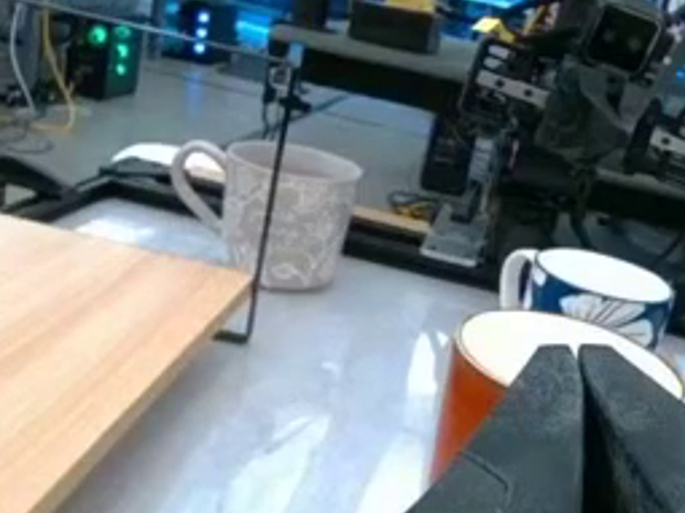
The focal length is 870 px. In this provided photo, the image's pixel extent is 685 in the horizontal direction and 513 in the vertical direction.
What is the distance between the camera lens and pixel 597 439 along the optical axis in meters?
0.081

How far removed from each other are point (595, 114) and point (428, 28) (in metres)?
0.607

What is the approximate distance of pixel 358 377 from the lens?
562mm

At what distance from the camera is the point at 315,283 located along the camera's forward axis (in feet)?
2.272

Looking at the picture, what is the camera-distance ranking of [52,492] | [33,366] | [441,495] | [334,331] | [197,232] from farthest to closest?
[197,232]
[334,331]
[33,366]
[52,492]
[441,495]

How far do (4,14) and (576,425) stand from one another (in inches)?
180.53

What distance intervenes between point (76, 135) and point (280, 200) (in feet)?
11.037

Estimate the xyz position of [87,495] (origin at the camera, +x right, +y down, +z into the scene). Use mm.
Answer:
(-111, 107, 413)

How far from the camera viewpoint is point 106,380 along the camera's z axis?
420mm

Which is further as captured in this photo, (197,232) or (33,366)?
(197,232)

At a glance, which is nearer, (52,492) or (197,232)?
(52,492)

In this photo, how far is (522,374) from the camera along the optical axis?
0.303 ft

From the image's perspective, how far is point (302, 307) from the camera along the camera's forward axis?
0.660 meters

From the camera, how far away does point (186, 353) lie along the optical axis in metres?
0.469

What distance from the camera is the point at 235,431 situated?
0.482 metres

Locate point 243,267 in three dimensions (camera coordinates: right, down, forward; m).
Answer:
(-0.071, 0.008, 0.681)

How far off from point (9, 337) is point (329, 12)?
2.645 feet

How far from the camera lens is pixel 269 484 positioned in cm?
44.0

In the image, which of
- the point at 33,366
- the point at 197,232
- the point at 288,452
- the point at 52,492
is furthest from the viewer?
the point at 197,232

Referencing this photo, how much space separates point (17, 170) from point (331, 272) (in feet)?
0.866

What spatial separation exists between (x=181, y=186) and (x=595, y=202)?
21.57 inches

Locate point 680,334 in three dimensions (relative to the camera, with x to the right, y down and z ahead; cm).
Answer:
(30.1, 7.0, 73.7)

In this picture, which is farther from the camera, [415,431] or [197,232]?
[197,232]
